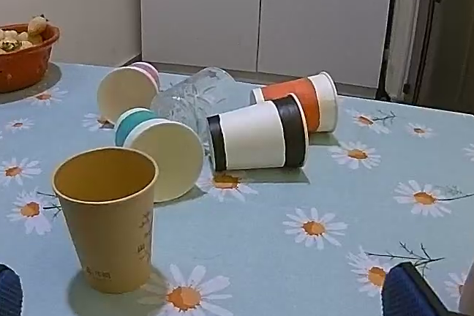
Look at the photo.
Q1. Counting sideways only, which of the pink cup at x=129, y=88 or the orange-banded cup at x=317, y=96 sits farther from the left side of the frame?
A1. the orange-banded cup

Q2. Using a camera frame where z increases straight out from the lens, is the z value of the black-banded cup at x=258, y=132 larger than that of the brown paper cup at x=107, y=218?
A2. yes

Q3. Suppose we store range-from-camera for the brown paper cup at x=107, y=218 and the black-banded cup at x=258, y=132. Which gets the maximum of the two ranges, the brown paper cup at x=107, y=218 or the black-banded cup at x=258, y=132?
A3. the black-banded cup

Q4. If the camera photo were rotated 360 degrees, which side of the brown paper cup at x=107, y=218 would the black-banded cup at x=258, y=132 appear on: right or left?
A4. right

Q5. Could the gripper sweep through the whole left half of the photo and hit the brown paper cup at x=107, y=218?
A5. yes

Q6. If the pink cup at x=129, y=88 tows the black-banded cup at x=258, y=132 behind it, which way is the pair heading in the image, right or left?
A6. left

